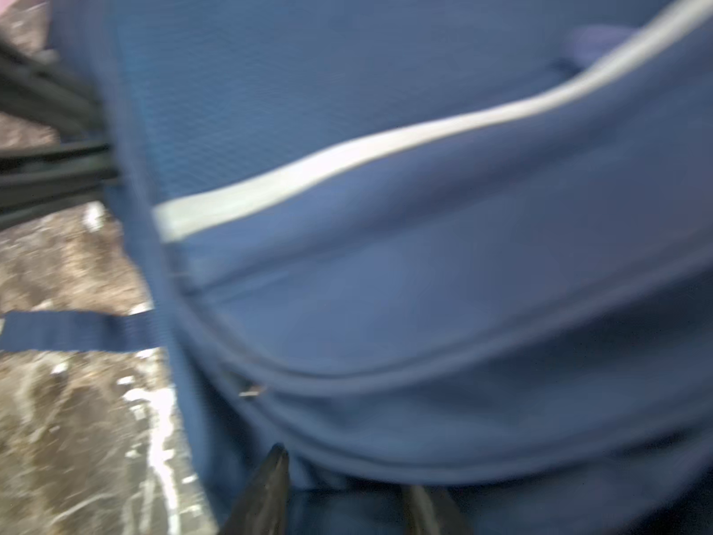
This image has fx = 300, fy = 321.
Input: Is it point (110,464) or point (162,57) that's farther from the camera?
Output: Looking at point (110,464) and point (162,57), the one further back is point (110,464).
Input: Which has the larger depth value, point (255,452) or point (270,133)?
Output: Depth comparison of point (255,452) and point (270,133): the farther is point (255,452).
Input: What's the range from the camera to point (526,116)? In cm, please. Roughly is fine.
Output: Relative to the camera, point (526,116) sits at a depth of 7 cm.
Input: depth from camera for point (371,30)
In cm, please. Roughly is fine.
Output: Measured from the camera, point (371,30) is 9 cm away.
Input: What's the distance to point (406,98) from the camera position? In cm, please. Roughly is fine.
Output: The distance from the camera to point (406,98) is 8 cm.
